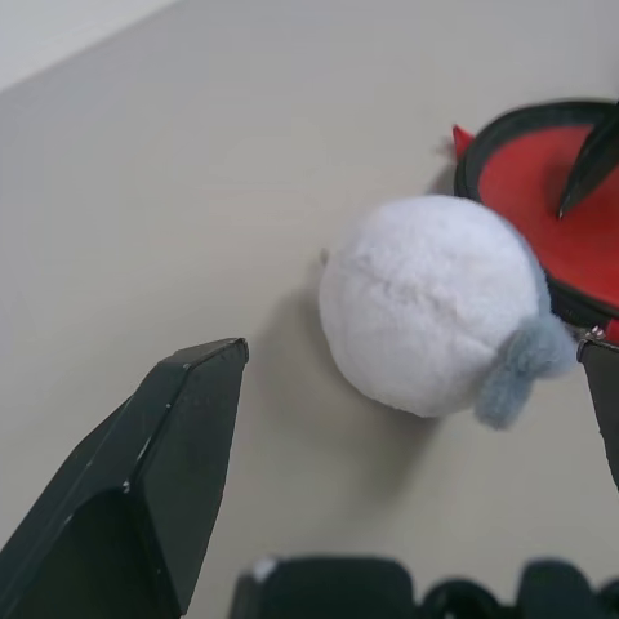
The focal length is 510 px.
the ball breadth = 74 millimetres
